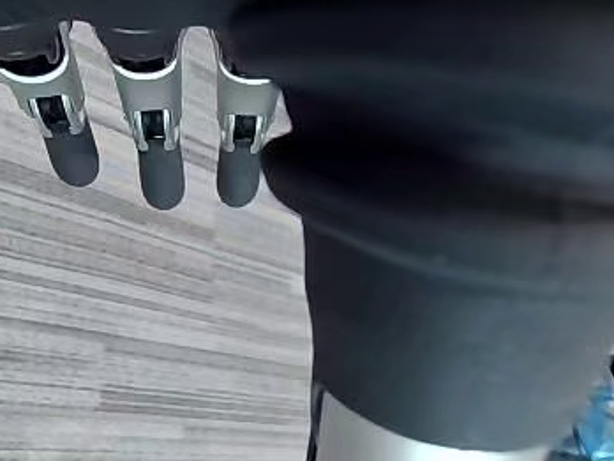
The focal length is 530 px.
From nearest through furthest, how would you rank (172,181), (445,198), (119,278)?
(445,198), (172,181), (119,278)

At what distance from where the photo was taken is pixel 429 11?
0.194 feet

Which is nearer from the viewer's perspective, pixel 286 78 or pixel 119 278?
pixel 286 78

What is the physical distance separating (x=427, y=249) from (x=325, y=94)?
0.92 inches

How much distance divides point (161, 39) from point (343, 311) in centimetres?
7.8

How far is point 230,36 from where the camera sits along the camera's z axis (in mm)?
76

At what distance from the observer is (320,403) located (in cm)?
8.9

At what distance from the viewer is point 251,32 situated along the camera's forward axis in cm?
7.1

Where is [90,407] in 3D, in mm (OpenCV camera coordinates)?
(-258, 211, 604)

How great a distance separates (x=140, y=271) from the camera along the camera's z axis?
68.9 centimetres

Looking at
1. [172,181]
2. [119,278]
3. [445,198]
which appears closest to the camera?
[445,198]

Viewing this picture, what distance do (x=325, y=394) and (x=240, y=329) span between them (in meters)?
0.71

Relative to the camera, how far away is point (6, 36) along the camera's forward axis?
0.315 feet

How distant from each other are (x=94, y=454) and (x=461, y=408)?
63.3cm

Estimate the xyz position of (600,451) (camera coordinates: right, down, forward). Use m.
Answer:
(0.527, 0.400, 0.990)

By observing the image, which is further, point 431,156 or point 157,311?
point 157,311

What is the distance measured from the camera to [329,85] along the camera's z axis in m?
0.07

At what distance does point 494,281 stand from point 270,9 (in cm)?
4.2

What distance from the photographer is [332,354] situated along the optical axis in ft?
0.27

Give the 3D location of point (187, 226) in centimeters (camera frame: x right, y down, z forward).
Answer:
(-17.4, -0.4, 76.1)

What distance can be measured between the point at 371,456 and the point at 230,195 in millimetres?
121

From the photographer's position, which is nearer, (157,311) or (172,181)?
(172,181)

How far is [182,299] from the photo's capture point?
0.73 metres
